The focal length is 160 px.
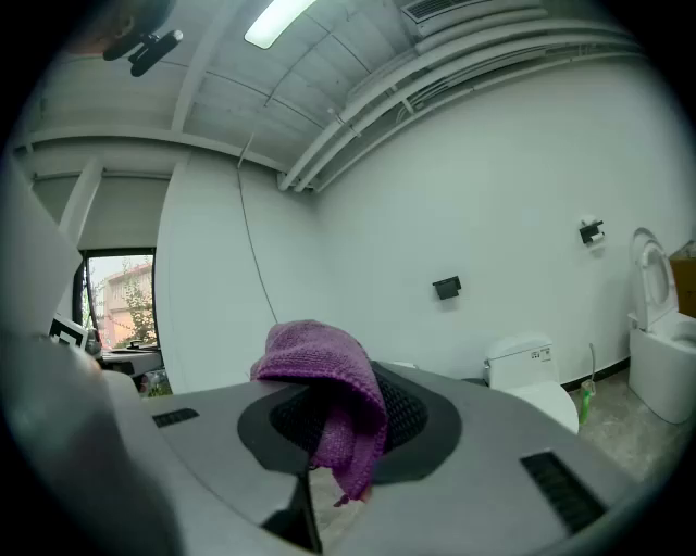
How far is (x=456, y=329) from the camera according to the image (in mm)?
1110

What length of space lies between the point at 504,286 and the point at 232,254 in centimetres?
201.1

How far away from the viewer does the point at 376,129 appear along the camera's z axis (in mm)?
1394

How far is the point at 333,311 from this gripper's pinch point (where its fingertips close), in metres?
1.687

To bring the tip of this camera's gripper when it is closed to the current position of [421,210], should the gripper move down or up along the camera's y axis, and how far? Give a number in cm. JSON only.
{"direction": "up", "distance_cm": 63.3}

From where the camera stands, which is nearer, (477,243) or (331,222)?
(477,243)

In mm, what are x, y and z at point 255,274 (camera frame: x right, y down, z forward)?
(-792, -57, 1233)

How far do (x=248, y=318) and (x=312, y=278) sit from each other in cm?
74.9

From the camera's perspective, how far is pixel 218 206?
1.097 m

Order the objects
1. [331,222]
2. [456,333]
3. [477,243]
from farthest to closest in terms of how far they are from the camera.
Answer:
1. [331,222]
2. [456,333]
3. [477,243]

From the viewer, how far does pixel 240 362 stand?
37.63 inches

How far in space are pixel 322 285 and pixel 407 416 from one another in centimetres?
172.2

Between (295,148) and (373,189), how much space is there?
42.01 inches

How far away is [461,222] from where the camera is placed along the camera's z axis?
41.13 inches

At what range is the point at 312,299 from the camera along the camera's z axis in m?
1.598

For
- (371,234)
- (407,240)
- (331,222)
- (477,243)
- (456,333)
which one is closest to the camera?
(477,243)

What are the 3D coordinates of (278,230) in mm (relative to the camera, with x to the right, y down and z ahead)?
(-725, -502, 1519)

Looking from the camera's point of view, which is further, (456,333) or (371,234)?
(371,234)

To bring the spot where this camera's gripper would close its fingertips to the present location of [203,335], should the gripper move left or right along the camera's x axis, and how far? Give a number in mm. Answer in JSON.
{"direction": "left", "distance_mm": 957}

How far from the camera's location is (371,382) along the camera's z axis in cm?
8.4

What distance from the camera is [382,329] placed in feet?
4.968

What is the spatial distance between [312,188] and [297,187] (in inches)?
15.66

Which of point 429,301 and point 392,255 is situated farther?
point 392,255

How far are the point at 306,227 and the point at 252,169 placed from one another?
2.939 feet

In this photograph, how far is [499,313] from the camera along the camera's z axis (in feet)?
2.997

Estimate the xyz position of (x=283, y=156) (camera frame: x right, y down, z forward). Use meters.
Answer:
(-0.791, -1.435, 1.553)

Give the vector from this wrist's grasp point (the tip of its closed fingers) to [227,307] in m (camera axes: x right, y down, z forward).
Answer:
(-0.877, 0.137, 0.899)
